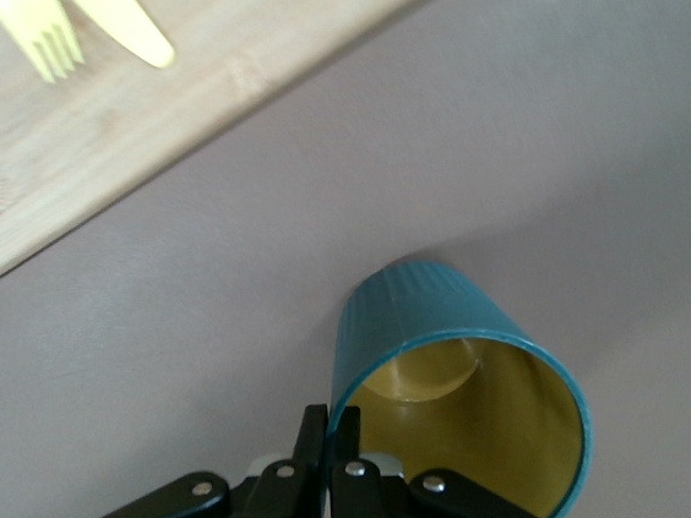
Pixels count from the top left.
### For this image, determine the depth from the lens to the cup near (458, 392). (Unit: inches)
8.9 in.

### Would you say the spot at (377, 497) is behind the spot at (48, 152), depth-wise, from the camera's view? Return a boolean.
False

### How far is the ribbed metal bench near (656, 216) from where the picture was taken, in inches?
There isn't a ribbed metal bench in this view.

